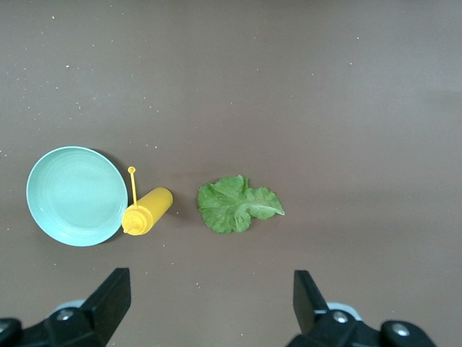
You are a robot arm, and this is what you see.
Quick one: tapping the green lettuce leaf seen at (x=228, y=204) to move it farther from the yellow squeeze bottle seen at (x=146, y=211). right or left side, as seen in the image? left
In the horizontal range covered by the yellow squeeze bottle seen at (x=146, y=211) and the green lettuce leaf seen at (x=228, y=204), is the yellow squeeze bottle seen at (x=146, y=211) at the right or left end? left
